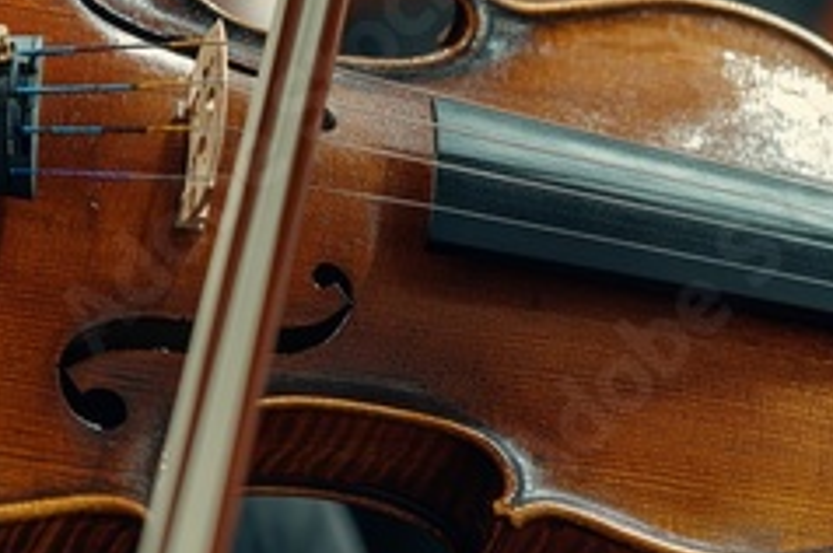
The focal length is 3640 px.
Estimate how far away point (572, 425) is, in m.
0.674
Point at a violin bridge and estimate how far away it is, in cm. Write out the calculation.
Pixel: (201, 127)
Edges: (194, 229), (215, 22)
Span in pixels = √((215 − 194)² + (229 − 22)²) = 208 px
Physical span ≈ 3.7 cm
Depth = focal length × physical span / span in pixels = 3640 × 3.7 / 208 = 64.8 cm
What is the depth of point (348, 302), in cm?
66.0
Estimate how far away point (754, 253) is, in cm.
69.1
